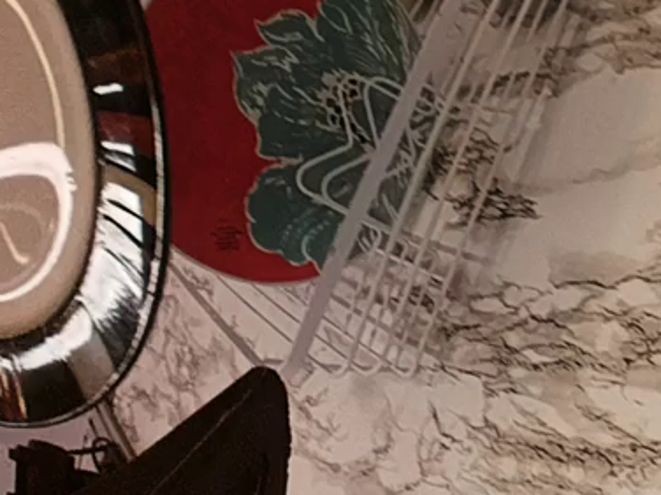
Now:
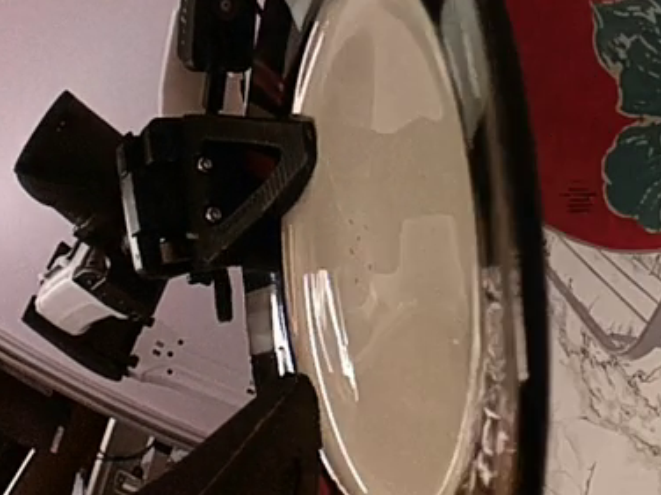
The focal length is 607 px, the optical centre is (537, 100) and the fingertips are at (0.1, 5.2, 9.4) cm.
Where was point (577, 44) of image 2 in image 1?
[219, 92]
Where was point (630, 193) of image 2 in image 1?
[272, 230]
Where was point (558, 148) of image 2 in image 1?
[204, 190]
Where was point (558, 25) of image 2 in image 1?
[202, 75]
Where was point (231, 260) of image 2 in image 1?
out of view
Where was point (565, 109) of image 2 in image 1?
[209, 154]
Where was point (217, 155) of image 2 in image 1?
out of view
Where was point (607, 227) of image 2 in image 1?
[255, 262]
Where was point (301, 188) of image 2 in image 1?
out of view
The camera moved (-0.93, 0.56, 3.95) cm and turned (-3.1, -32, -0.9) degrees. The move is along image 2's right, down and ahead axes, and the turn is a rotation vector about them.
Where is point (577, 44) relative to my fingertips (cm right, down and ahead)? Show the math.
Same point in image 1: (219, 92)
Lens distortion: large, but it has little effect on this depth
Without the rotation = (219, 92) rotated by (3.1, 32, 0.9) degrees = (583, 59)
Shift in y = 59 - 44 = 15 px
Pixels from centre = 59 - 100 = -41 px
Depth = (focal length · move down - pixels from centre · move ahead) / shift = (607 · 0.56 - (-41) · 3.95) / 15 = (339.92 - (-161.95)) / 15 = 501.87 / 15 = 33.5 cm
Right of the camera = (x - centre x) · depth / focal length = (577 - 537) · 33.5 / 607 = 2.2 cm
Down from the camera = (y - centre y) · depth / focal length = (44 - 100) · 33.5 / 607 = -3.1 cm
Offset = (right, down, depth) - fingertips = (2.2, -3.1, 33.5) - (0.1, 5.2, 9.4) = (2.1, -8.3, 24.1) cm
Between the fingers? no
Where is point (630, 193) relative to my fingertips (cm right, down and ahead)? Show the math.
Same point in image 1: (272, 230)
Lens distortion: too large to triangulate
Estimated depth ≈ 34.4 cm
Right of the camera = (x - centre x) · depth / focal length = (630 - 537) · 34.4 / 607 = 5.3 cm
Down from the camera = (y - centre y) · depth / focal length = (193 - 100) · 34.4 / 607 = 5.3 cm
Offset = (right, down, depth) - fingertips = (5.3, 5.3, 34.4) - (0.1, 5.2, 9.4) = (5.2, 0.1, 25.0) cm
Between the fingers? no
